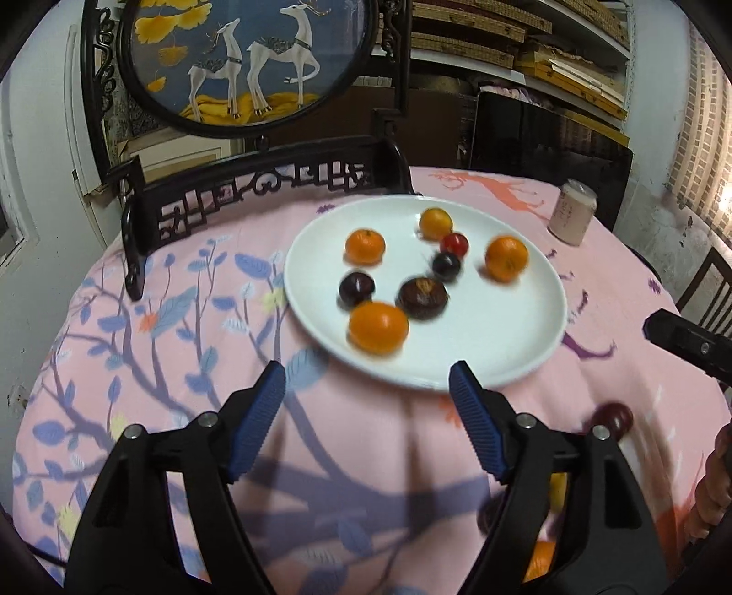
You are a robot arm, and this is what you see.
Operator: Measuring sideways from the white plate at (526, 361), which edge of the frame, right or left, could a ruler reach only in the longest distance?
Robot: Left.
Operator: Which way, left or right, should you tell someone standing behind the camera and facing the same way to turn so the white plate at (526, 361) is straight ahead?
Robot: Right.
